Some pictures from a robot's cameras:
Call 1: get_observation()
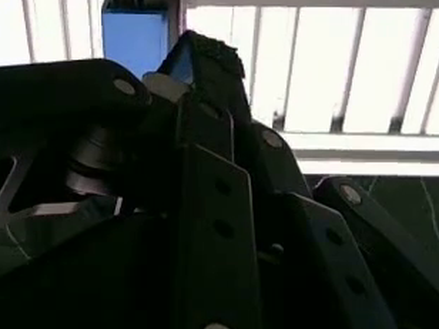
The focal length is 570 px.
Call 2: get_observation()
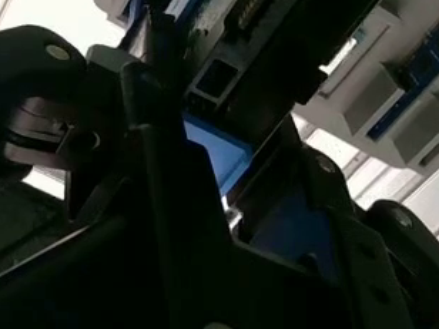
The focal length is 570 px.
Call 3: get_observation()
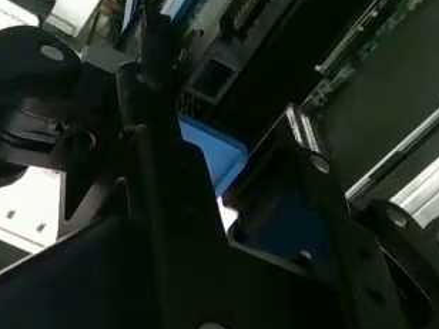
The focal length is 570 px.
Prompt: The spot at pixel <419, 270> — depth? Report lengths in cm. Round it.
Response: The spot at pixel <419, 270> is at a depth of 12 cm.

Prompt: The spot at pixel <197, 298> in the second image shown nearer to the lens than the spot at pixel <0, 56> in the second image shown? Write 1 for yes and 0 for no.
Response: 1

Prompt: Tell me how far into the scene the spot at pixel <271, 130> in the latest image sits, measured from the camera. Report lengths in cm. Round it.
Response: The z-distance from the camera to the spot at pixel <271, 130> in the latest image is 13 cm.

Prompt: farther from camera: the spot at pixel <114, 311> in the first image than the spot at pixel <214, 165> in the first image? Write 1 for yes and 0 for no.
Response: 0

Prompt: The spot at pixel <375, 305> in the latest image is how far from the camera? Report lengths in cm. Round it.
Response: Relative to the camera, the spot at pixel <375, 305> in the latest image sits at a depth of 9 cm.

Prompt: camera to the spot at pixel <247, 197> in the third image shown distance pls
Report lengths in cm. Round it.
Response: The spot at pixel <247, 197> in the third image shown appears at a camera distance of 13 cm.

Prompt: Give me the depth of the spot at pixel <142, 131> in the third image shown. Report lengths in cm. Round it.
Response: The spot at pixel <142, 131> in the third image shown lies at roughly 9 cm from the camera.

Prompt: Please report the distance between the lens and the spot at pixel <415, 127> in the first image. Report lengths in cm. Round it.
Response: The camera sees the spot at pixel <415, 127> in the first image at a depth of 40 cm.

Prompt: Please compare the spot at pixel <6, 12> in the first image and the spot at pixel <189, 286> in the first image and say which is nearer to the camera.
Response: When the spot at pixel <6, 12> in the first image and the spot at pixel <189, 286> in the first image are compared by distance to the camera, the closer is the spot at pixel <189, 286> in the first image.

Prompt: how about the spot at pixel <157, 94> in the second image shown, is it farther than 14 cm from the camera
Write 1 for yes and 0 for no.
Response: 0

